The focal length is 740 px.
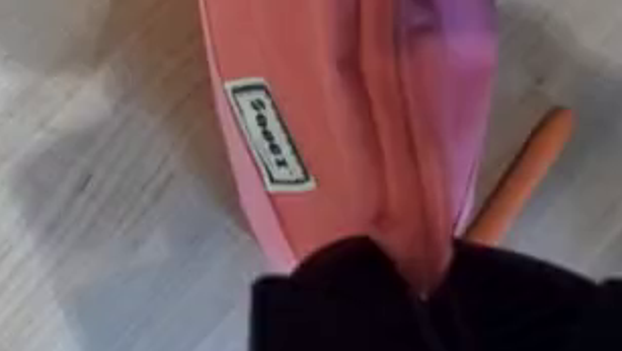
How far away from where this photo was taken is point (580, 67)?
29.6cm

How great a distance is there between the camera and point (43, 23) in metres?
0.224

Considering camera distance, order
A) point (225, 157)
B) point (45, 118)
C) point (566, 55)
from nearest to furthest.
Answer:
point (45, 118) < point (225, 157) < point (566, 55)

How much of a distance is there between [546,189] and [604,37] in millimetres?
62

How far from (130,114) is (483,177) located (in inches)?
5.31

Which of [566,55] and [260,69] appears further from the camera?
[566,55]

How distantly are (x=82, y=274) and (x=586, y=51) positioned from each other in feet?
0.674

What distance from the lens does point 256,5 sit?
0.198 m

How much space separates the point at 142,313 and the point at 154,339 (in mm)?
10

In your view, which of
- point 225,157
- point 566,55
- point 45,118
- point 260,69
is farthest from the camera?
point 566,55

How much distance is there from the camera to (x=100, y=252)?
23.8cm

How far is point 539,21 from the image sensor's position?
11.30 inches

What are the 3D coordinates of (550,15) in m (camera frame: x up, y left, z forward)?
(0.060, -0.088, 0.288)

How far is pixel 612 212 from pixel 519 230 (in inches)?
1.69

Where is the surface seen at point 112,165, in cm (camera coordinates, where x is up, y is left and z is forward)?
(0.3, 6.5, 23.6)

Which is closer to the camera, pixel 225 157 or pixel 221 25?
pixel 221 25

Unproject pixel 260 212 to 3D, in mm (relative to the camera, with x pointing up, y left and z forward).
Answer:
(-12, 16, 233)

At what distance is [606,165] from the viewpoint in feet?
1.003

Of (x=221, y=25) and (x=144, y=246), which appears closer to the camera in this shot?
(x=221, y=25)

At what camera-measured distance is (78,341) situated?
0.239m

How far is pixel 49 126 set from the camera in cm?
22.8

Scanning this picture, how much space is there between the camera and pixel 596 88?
0.982 feet
